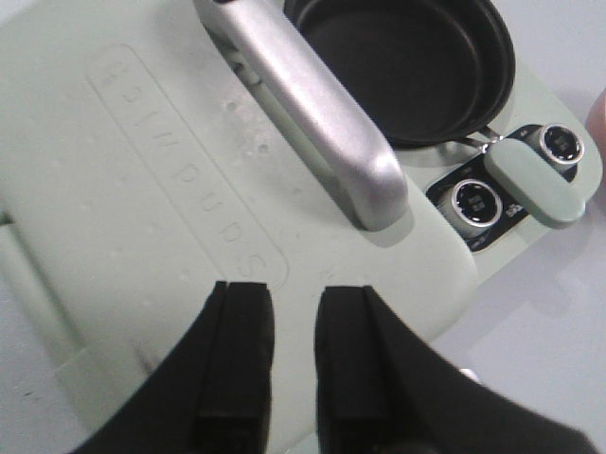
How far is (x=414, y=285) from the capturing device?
201mm

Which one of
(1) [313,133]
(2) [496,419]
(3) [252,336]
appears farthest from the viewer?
(1) [313,133]

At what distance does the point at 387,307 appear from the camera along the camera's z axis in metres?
0.101

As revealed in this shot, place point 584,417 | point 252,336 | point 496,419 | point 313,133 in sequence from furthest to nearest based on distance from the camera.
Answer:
point 584,417
point 313,133
point 252,336
point 496,419

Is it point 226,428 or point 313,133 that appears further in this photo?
point 313,133

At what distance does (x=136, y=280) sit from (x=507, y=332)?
0.871 ft

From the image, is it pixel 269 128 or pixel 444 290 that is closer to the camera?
pixel 444 290

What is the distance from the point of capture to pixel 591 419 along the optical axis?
1.072ft

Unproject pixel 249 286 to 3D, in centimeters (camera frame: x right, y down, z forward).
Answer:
(-1.3, 1.9, 11.1)

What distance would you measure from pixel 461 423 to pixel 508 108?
32.2 cm

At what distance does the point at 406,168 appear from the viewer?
306mm

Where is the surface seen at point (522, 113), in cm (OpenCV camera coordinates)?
(16.0, -6.7, 34.3)

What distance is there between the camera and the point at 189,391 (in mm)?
73

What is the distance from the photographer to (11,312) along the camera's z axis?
294 mm

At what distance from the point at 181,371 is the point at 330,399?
26 millimetres

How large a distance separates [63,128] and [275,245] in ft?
0.401

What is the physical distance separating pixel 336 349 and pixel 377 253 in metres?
0.117

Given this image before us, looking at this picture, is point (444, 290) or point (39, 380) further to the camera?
point (39, 380)

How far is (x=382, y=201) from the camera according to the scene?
18.4cm

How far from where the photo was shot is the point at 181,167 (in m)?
0.222

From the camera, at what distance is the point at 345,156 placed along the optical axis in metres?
0.180

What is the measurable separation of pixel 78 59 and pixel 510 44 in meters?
0.290

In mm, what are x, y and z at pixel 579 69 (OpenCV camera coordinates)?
(267, -132, 453)
